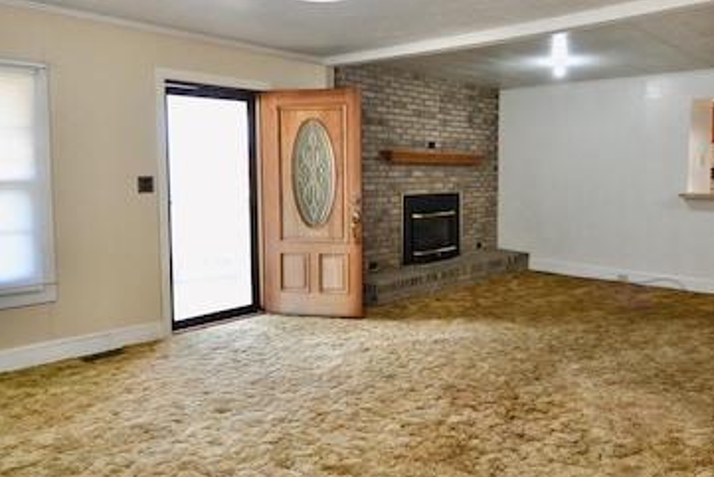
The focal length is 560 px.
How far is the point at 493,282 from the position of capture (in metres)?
6.46

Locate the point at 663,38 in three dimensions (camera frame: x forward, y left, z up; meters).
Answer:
(4.30, -2.54, 1.65)

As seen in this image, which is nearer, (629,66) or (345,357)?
(345,357)

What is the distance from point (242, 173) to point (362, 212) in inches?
46.3

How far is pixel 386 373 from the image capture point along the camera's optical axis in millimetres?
3641

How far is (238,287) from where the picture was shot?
568cm

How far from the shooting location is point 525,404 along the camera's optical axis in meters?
3.08

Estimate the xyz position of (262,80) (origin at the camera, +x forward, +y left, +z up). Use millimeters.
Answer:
(5010, 828, 1424)

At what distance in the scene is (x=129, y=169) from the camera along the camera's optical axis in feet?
14.2

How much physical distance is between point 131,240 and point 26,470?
199 cm

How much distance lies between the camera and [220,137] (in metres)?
5.53

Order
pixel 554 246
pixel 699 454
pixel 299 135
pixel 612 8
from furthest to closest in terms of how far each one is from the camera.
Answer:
pixel 554 246 → pixel 299 135 → pixel 612 8 → pixel 699 454

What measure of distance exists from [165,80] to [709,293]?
18.6ft

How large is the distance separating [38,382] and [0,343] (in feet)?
1.46

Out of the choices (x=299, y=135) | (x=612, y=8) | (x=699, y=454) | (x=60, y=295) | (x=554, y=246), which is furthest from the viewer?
(x=554, y=246)

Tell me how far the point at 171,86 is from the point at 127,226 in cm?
116

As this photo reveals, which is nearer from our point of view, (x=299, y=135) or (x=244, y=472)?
(x=244, y=472)

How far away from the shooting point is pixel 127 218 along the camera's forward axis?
434 cm

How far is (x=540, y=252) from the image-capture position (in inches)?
280

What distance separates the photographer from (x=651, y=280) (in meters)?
6.13

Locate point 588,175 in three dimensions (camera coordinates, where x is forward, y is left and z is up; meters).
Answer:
(6.57, -2.85, 0.78)

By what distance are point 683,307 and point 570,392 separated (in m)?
2.63

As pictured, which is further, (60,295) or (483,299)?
(483,299)
